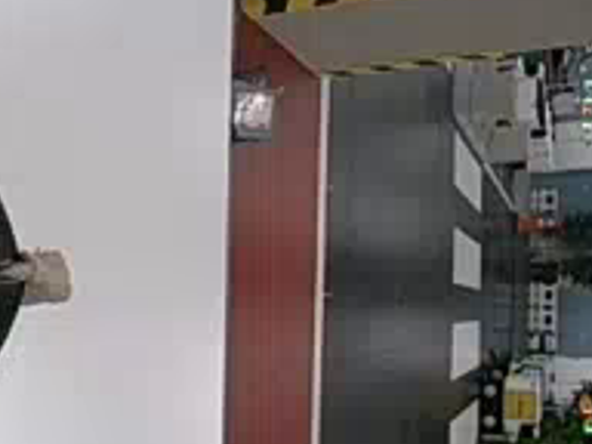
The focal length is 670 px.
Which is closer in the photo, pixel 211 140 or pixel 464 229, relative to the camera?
pixel 211 140

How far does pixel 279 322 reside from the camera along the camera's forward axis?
9.147ft

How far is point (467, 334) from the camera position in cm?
739.3

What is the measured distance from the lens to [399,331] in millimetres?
4620

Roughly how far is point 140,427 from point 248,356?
2.086 m

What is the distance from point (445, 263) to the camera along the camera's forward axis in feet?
20.571

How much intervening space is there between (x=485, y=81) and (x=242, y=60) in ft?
17.000

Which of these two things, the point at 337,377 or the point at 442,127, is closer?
the point at 337,377

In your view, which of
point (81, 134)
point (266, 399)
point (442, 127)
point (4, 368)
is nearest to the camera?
point (4, 368)

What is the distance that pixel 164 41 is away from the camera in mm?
498

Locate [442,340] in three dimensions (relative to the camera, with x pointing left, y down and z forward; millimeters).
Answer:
(-1317, 1084, 6125)

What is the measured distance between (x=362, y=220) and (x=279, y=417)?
147.8 cm

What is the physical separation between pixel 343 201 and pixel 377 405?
135.8 cm

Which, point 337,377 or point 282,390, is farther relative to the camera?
point 337,377

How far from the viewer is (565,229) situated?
491.58 inches

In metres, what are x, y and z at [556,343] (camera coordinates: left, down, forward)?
(-4.823, 2.286, 12.697)

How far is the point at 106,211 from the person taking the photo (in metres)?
0.431

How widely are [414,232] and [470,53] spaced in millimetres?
2464

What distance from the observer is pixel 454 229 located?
266.10 inches

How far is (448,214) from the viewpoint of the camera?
642.0 cm

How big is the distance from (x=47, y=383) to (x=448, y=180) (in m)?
6.283

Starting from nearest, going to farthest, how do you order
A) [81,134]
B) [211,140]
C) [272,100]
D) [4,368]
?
[4,368], [81,134], [211,140], [272,100]

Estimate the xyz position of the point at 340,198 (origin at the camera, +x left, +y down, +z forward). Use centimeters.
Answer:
(-22.7, -11.6, 356.3)
